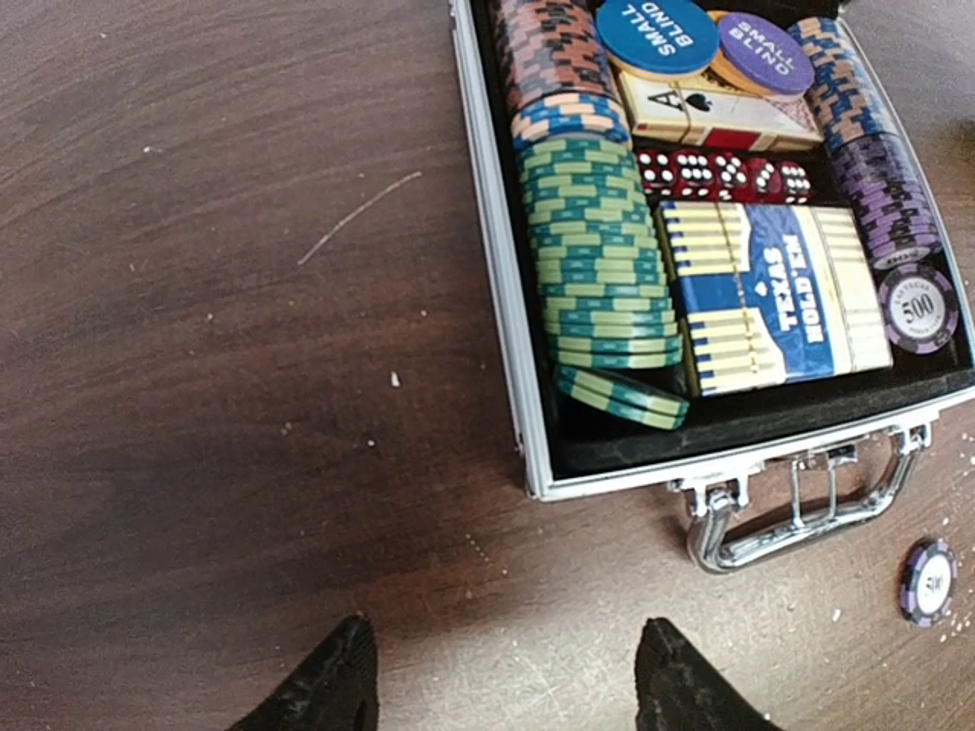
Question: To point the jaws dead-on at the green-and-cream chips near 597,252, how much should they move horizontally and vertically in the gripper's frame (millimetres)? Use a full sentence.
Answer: It's 24 mm right and 63 mm up in the gripper's frame.

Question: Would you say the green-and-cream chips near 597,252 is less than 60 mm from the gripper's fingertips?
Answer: no

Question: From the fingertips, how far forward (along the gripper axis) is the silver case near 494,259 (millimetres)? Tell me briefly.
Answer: That'd be 84 mm.

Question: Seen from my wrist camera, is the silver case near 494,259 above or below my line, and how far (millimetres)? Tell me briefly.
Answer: Move 59 mm up.

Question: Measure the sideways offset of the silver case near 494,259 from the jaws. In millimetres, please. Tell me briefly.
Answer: Close to 4 mm left.

